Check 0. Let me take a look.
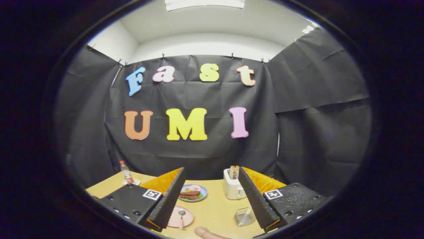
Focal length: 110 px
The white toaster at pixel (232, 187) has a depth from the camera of forty-four centimetres.
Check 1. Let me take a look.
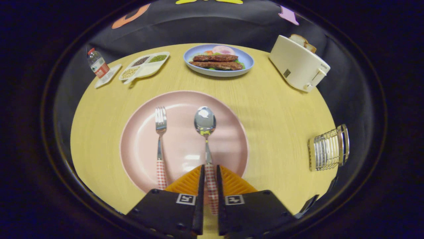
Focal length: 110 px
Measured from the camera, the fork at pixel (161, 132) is sixteen centimetres away.
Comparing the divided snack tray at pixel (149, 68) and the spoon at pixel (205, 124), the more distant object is the divided snack tray.
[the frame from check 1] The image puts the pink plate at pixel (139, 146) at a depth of fourteen centimetres.
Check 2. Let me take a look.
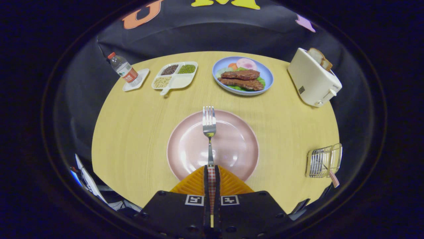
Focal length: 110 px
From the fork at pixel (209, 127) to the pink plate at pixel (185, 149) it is eleven centimetres.
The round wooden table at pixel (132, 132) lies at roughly twenty-six centimetres from the camera.
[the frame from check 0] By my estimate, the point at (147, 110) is eighty-two centimetres from the camera.
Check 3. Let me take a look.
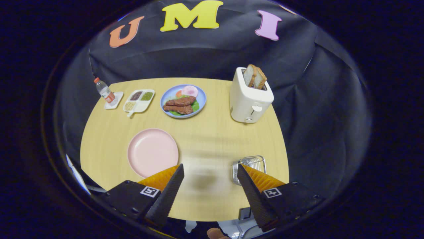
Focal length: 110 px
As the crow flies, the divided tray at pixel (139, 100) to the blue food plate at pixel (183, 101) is twenty-four centimetres.
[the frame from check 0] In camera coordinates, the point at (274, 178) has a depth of eighty-three centimetres.
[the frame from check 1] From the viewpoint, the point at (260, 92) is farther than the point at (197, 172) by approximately twelve centimetres.
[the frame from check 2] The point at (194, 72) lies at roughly thirty-three centimetres from the camera.
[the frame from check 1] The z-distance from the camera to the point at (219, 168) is thirteen centimetres.
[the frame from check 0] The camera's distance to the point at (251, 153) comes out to ninety-two centimetres.
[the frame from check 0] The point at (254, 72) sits one hundred one centimetres from the camera.
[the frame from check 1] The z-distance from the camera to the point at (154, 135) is fifteen centimetres.
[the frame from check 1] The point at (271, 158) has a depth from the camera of seventeen centimetres.
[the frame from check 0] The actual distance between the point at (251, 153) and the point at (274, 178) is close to forty-seven centimetres.
